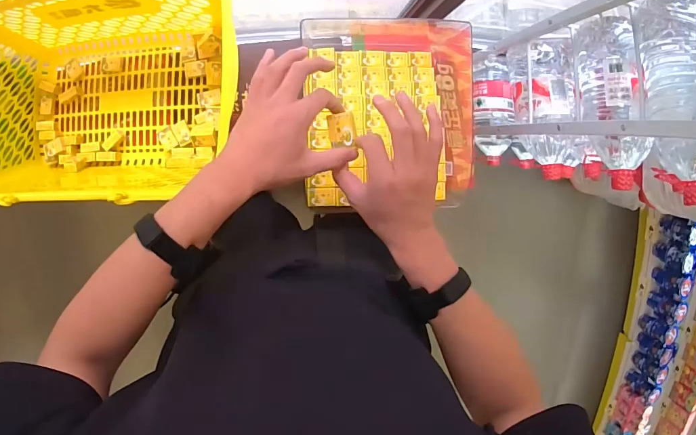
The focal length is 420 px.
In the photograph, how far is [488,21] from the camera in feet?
4.204

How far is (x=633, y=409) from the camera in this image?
4.527 feet

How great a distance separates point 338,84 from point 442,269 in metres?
0.358

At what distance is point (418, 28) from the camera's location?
2.207ft

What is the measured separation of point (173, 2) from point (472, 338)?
1.930 feet

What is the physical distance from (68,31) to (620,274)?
6.979 feet

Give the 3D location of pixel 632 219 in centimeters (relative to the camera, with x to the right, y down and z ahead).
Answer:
(122.7, 0.8, 148.9)

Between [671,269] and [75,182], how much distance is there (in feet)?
6.272

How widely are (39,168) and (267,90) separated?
1.742 ft

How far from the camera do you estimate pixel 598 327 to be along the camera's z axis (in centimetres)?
174.3

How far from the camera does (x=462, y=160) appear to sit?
74.3 cm

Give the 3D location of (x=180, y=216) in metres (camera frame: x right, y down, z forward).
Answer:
(-0.149, -0.001, 0.351)

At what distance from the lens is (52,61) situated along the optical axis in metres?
0.623

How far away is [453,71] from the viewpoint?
0.691 meters

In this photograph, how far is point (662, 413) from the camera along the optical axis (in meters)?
1.202

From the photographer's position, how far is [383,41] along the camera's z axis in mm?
675

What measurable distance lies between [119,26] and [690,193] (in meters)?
0.972

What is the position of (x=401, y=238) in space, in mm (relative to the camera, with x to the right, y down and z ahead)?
(54, 21, 421)
